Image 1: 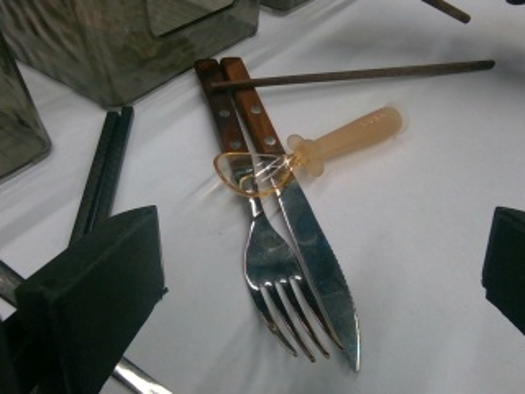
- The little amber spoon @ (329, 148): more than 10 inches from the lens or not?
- No.
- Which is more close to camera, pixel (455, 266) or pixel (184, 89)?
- Pixel (455, 266).
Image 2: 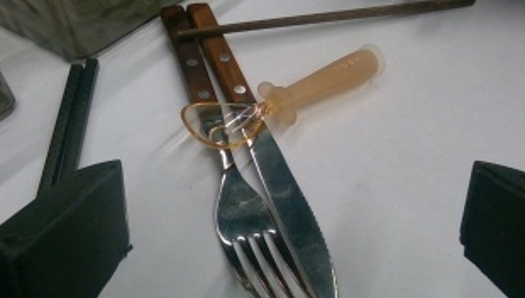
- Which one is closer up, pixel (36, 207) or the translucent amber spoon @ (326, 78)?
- Pixel (36, 207).
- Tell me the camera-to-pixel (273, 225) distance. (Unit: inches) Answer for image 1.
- 7 inches.
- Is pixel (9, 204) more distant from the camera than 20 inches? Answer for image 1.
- No.
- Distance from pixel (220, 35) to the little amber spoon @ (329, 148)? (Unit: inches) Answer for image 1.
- 5 inches.
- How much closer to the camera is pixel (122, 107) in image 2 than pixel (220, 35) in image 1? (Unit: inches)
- 3 inches.
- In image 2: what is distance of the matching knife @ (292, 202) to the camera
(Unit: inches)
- 6 inches.
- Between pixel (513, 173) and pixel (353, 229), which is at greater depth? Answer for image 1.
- Pixel (513, 173).
